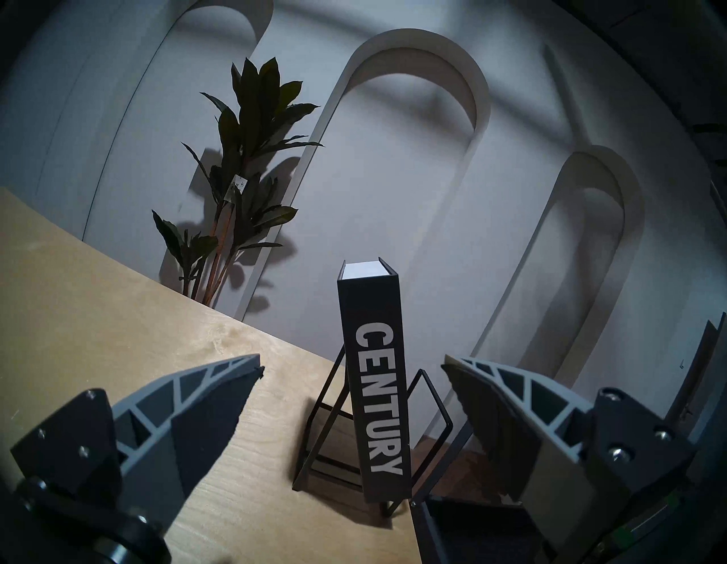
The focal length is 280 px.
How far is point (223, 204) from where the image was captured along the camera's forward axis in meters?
1.262

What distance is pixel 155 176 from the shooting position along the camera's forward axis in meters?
1.516

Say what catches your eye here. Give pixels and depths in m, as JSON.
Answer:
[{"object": "book", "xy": [372, 374], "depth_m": 0.218}]

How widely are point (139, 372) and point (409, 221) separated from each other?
4.887 ft

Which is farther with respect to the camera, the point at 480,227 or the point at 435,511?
the point at 480,227

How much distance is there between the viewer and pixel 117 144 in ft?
4.822

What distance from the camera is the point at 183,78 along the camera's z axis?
142.6 centimetres

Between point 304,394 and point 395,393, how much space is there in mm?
256

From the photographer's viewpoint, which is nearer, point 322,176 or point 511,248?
point 511,248

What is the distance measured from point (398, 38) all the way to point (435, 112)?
46.4cm

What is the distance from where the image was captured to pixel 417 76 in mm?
1483

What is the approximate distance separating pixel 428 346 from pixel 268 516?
1.398m

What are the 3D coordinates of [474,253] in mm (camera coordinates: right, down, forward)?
(620, -144, 1456)

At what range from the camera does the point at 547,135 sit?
1370 millimetres

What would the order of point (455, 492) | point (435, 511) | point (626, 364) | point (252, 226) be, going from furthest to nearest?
point (626, 364)
point (455, 492)
point (252, 226)
point (435, 511)

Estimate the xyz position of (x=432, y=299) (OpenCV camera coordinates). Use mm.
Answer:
(401, 103, 1489)

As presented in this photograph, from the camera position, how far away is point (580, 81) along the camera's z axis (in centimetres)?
132.1

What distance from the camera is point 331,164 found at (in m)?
1.553
